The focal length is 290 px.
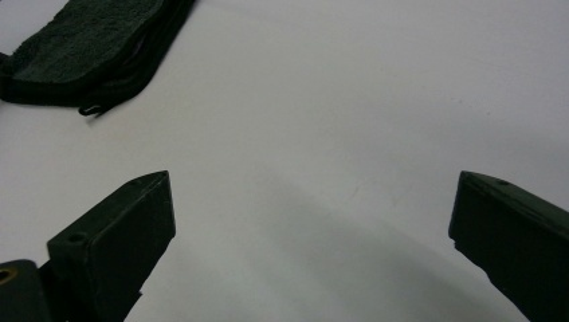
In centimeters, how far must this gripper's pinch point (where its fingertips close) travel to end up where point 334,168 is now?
4.8

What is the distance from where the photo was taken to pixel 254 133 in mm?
182

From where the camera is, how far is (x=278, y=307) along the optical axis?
0.402 ft

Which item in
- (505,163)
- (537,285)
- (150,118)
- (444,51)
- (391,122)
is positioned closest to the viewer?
(537,285)

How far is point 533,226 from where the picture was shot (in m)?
0.07

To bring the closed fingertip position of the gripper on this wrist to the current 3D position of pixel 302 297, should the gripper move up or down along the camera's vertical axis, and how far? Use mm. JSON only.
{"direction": "down", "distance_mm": 49}

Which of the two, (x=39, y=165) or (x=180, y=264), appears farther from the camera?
(x=39, y=165)

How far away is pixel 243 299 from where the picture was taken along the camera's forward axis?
0.13 meters

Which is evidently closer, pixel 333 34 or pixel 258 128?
pixel 258 128

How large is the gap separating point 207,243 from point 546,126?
0.591 feet

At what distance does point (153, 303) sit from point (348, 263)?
0.09 m

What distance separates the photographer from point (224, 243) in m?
0.14

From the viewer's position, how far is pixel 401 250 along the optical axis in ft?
0.41

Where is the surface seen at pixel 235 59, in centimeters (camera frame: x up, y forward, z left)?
(8.1, 23.1, 3.8)

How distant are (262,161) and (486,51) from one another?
0.16 m

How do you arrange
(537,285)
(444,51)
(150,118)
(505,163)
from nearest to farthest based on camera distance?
(537,285) → (505,163) → (444,51) → (150,118)

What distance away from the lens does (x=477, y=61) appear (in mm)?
180

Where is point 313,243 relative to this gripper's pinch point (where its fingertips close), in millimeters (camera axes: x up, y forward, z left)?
(-30, 23, -5)

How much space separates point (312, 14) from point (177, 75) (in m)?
0.12

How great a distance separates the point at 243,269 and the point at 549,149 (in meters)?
0.16

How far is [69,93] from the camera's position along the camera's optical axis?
23.0cm

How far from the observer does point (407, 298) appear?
0.12 metres

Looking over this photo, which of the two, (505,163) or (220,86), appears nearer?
(505,163)

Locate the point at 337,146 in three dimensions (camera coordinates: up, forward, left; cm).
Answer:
(0.8, 16.4, -3.0)

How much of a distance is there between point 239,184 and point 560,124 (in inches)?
6.57

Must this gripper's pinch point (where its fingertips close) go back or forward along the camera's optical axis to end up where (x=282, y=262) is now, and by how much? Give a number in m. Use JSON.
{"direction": "forward", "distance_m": 0.021}

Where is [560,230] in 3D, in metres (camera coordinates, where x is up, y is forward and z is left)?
(-0.014, 0.061, -0.058)
